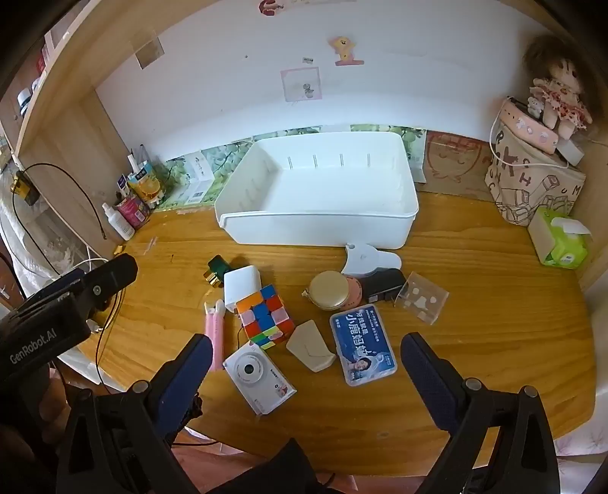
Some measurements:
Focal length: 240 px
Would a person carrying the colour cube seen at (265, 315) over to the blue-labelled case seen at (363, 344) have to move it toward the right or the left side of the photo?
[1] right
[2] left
[1] right
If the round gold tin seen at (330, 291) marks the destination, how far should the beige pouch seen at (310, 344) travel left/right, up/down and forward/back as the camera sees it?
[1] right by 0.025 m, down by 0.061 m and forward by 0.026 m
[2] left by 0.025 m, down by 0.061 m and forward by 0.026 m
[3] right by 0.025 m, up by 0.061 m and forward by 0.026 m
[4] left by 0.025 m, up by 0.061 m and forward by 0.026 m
[3] right by 0.025 m, up by 0.061 m and forward by 0.026 m
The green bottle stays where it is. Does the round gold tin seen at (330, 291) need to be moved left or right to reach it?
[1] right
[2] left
[2] left
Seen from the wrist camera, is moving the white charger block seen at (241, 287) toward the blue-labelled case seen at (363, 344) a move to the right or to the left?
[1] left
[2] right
[2] right
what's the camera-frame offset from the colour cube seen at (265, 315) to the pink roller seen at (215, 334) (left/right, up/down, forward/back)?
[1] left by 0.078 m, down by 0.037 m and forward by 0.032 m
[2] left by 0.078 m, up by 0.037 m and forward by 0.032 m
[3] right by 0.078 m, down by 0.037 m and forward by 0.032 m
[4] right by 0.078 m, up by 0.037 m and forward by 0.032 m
[1] left by 0.078 m, down by 0.037 m and forward by 0.032 m
